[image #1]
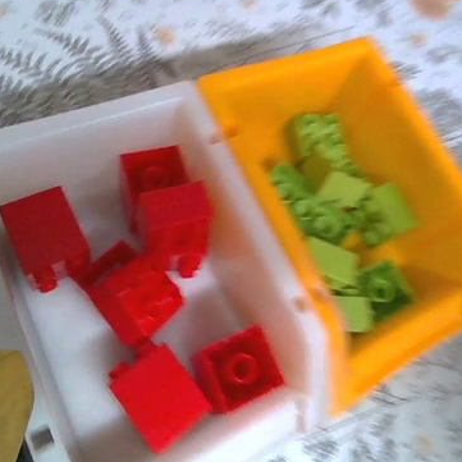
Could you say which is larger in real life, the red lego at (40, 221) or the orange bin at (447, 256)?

the orange bin

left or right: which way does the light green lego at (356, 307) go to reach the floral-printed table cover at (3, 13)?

left

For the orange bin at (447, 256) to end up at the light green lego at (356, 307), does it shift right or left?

left

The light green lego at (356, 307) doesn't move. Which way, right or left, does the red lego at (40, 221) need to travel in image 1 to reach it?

right

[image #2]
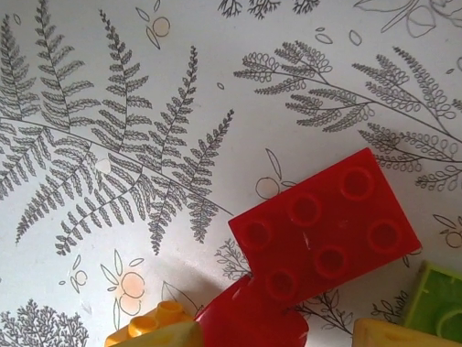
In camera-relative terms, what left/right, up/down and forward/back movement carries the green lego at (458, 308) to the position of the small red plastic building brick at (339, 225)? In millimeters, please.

left 36 millimeters / up 24 millimeters / back 3 millimeters

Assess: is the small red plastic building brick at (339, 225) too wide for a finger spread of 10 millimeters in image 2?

yes

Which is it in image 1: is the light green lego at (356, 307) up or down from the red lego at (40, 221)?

down

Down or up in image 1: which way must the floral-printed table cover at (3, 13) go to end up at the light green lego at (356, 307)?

down

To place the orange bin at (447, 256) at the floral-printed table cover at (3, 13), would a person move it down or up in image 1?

up

